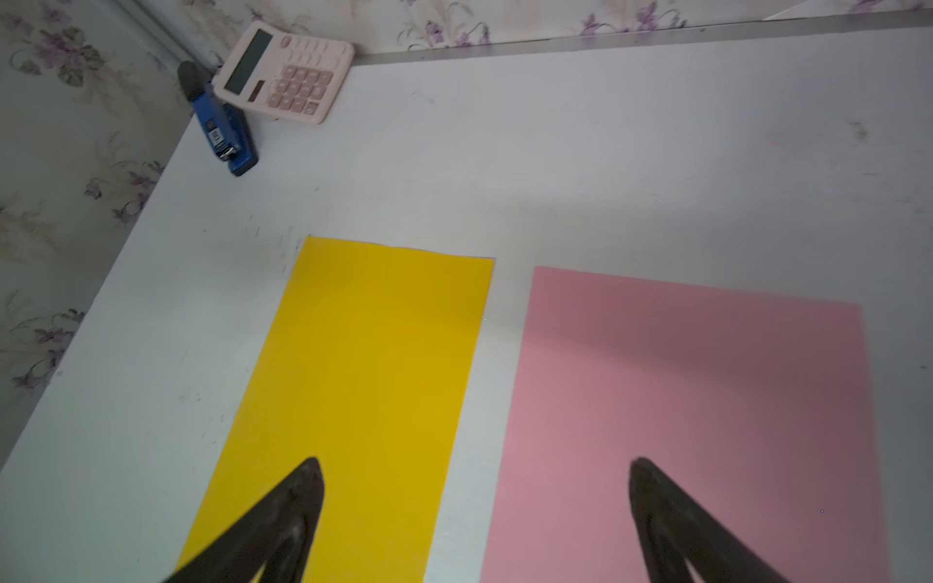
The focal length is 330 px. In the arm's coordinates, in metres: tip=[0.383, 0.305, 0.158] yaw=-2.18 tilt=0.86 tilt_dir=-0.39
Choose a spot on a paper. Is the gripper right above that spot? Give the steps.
Paper: at (357, 383)
Going straight down, the gripper lands at: (525, 445)
Offset right in the picture ≈ -0.140 m
Offset up in the picture ≈ 0.042 m
Picture right, in the arm's axes = (cos(yaw), sin(yaw)) = (cos(-2.18), sin(-2.18)) = (-0.572, -0.820)
Picture up, in the arm's axes = (-sin(yaw), cos(yaw)) = (0.820, -0.572)
Move = offset right · picture right + offset up · picture up = -0.140 · (-0.572, -0.820) + 0.042 · (0.820, -0.572) = (0.115, 0.091) m
Goal = tip + move = (0.383, 0.305) + (0.115, 0.091) = (0.498, 0.396) m
Distance to move = √(0.115² + 0.091²) = 0.147 m
Lined up (within 0.02 m)? 0.147 ≥ 0.02, so no
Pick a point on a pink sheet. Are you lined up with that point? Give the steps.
Pink sheet: at (714, 381)
Going straight down, the gripper lands at: (525, 445)
Offset right in the picture ≈ 0.128 m
Offset up in the picture ≈ 0.039 m
Picture right, in the arm's axes = (cos(yaw), sin(yaw)) = (cos(-2.18), sin(-2.18)) = (-0.572, -0.820)
Picture up, in the arm's axes = (-sin(yaw), cos(yaw)) = (0.820, -0.572)
Move = offset right · picture right + offset up · picture up = 0.128 · (-0.572, -0.820) + 0.039 · (0.820, -0.572) = (-0.041, -0.127) m
Goal = tip + move = (0.383, 0.305) + (-0.041, -0.127) = (0.342, 0.178) m
Distance to move = √((-0.041)² + (-0.127)²) = 0.133 m
Lined up (within 0.02 m)? 0.133 ≥ 0.02, so no
